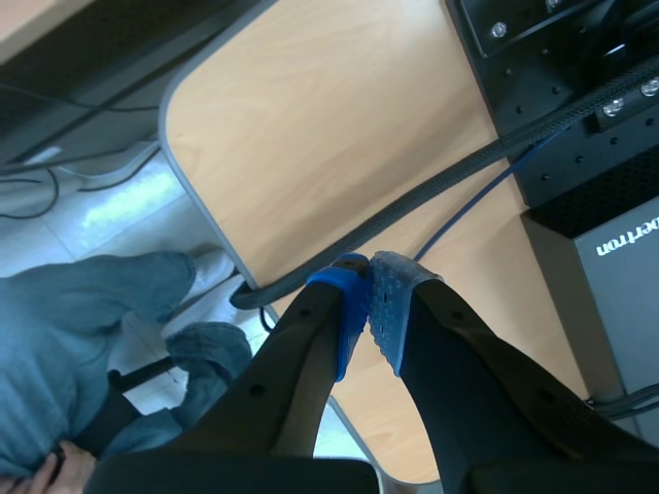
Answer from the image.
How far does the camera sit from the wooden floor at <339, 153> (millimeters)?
In this image, the depth of the wooden floor at <339, 153> is roughly 331 millimeters.
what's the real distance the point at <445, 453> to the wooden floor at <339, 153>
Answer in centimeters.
The distance from the point at <445, 453> to the wooden floor at <339, 153> is 27.4 centimeters.
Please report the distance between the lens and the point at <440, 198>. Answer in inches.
Along the camera's viewing axis, the point at <440, 198> is 13.6 inches out.
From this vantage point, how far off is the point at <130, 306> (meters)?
From the lens, the point at <130, 306> is about 0.840 meters away.
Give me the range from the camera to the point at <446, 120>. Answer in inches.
The point at <446, 120> lies at roughly 12.8 inches from the camera.
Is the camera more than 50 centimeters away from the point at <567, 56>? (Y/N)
N
